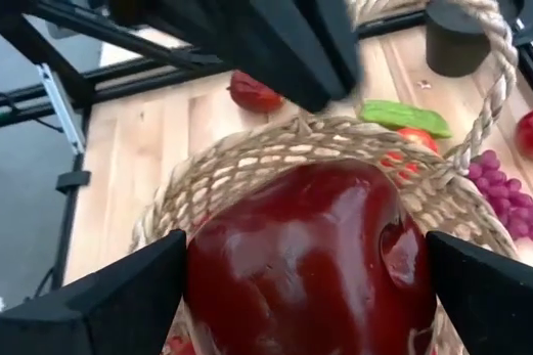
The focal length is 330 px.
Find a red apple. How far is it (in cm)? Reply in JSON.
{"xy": [310, 295], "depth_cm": 7.8}
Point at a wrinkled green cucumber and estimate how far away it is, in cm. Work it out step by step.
Position in the image: (397, 116)
Edges: (361, 109), (448, 126)
Size in the image = √((448 − 361)² + (126 − 109)²) = 89 px
Actual size ≈ 12.1 cm
Distance = focal length × actual size / size in the image = 330 × 12.1 / 89 = 44.9 cm
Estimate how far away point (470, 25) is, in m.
0.43
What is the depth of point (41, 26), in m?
0.53
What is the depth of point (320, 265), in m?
0.08
